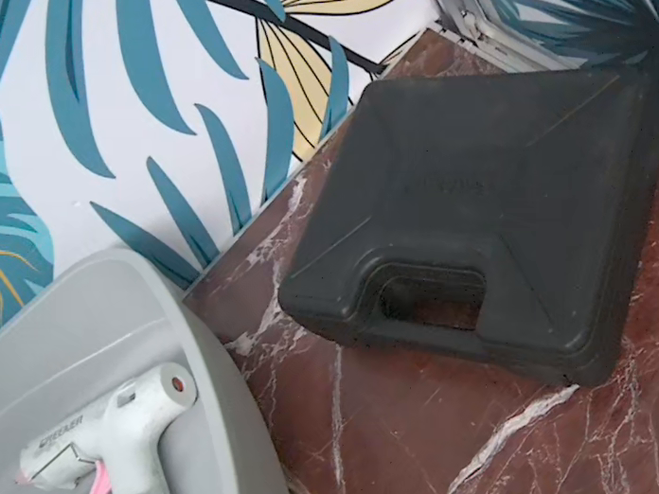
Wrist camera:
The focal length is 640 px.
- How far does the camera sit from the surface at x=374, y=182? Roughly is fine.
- 46 centimetres.
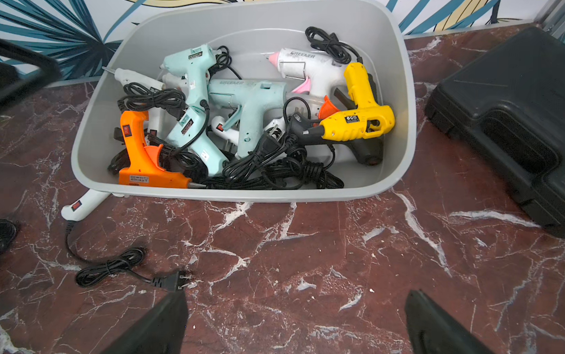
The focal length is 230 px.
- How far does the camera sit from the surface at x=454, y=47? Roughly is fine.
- 41 centimetres.
